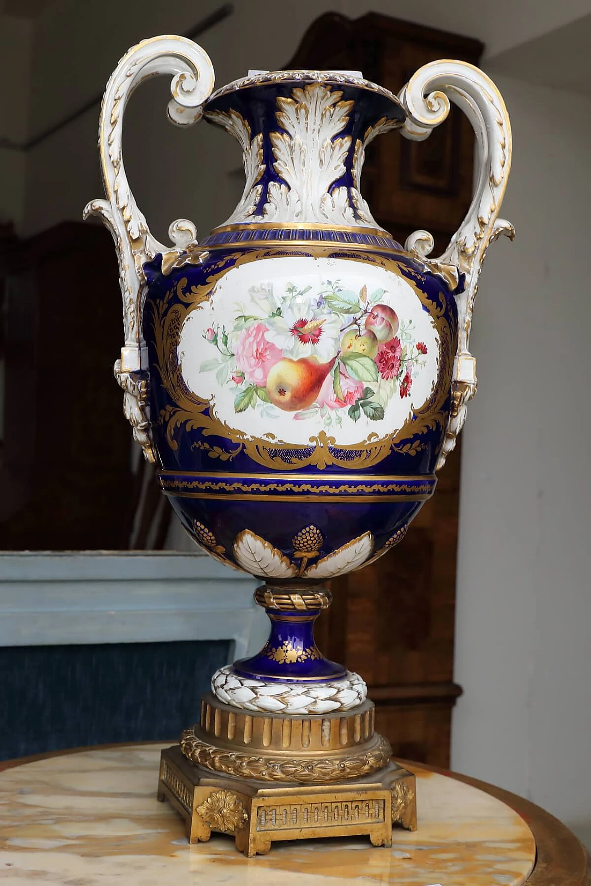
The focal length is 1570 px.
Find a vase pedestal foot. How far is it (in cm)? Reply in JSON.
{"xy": [285, 776], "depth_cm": 120.4}
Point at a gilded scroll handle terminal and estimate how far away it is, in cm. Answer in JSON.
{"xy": [480, 212], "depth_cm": 128.8}
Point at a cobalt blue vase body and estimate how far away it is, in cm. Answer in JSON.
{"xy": [298, 329], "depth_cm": 117.6}
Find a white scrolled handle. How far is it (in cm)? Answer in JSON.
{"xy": [126, 206], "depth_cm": 124.7}
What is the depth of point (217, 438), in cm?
120.2
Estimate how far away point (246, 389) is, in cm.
118.8
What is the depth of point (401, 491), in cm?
123.5
